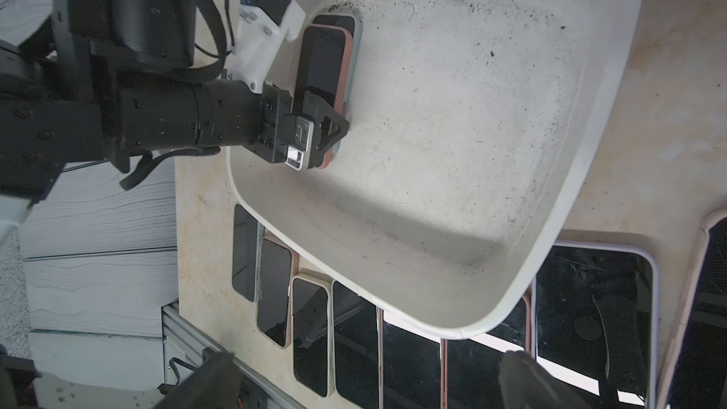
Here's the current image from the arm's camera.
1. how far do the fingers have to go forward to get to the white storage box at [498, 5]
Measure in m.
0.221 m from the fingertips.
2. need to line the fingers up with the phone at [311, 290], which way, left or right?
It's left for the phone at [311, 290].
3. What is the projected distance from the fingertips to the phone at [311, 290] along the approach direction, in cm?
24.0 cm from the fingertips.
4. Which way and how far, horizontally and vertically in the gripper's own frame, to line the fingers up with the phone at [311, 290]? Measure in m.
The sideways and vertical offset from the gripper's axis to the phone at [311, 290] is 0.085 m to the left and 0.214 m down.
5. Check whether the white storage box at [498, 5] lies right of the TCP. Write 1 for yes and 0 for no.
1
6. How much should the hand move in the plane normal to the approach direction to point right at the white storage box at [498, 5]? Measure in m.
Move the gripper 0.105 m to the right and 0.107 m up.
